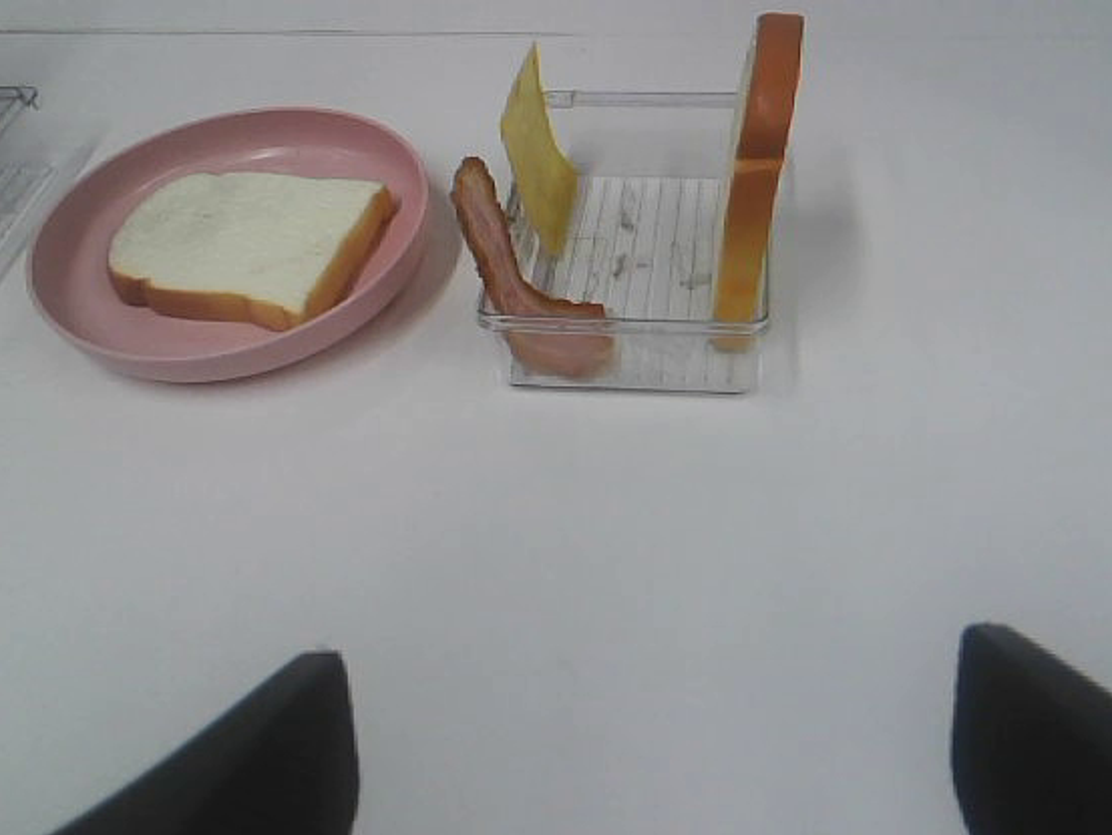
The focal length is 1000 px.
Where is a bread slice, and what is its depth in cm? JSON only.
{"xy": [264, 250], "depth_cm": 51.7}
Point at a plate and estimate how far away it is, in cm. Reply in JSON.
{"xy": [312, 141], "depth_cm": 60.0}
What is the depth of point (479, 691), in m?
0.382
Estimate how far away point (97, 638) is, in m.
0.403
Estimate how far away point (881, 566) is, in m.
0.411
